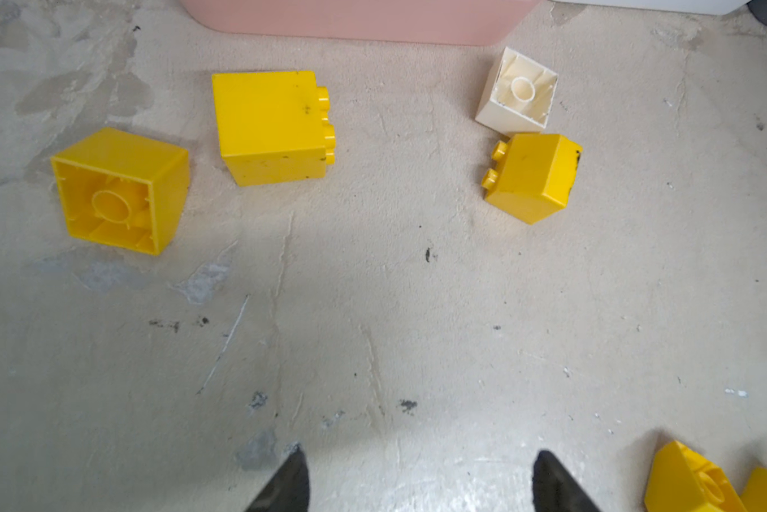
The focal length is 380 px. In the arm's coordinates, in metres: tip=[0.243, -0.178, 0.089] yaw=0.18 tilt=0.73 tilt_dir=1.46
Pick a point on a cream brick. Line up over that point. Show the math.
Cream brick: pixel (518, 93)
Going straight down, the gripper lands at: (374, 415)
Offset right in the image ≈ 0.068 m
Offset up in the image ≈ 0.145 m
Image right, in the arm's axes = (cos(yaw), sin(yaw)) = (cos(0.18), sin(0.18)) = (0.984, 0.179)
Image up, in the arm's axes = (-sin(yaw), cos(yaw)) = (-0.179, 0.984)
Move = offset right · image right + offset up · image up = 0.068 · (0.984, 0.179) + 0.145 · (-0.179, 0.984) = (0.041, 0.155) m
Goal = tip + move = (0.243, -0.178) + (0.041, 0.155) = (0.284, -0.023) m
Distance to move = √(0.041² + 0.155²) = 0.160 m
Lined up before moving (within 0.02 m)? 0.160 ≥ 0.02, so no
